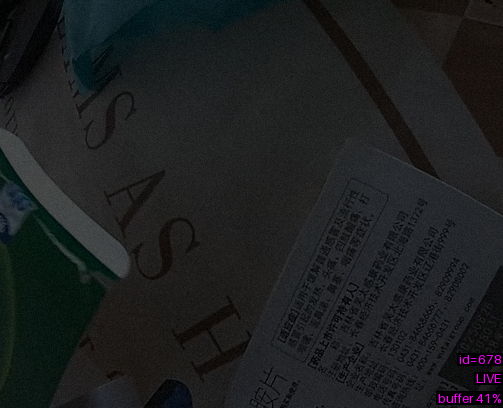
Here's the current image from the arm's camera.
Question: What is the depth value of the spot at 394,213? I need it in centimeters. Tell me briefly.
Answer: The depth is 9.1 centimeters.

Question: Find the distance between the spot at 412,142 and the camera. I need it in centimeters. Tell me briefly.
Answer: 9.2 centimeters from the camera.

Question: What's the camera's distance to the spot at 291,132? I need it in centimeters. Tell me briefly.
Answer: Around 10.4 centimeters.

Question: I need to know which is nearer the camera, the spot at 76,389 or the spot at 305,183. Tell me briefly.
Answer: The nearer one is the spot at 305,183.

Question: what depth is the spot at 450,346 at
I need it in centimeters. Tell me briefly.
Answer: That's 8.1 centimeters.

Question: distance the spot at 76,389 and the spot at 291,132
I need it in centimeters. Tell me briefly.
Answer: Straight line: 13.7 centimeters.

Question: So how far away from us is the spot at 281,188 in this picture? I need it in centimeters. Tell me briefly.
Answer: Somewhere near 10.4 centimeters.

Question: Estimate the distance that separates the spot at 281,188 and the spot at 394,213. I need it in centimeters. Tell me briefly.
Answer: approx 3.2 centimeters

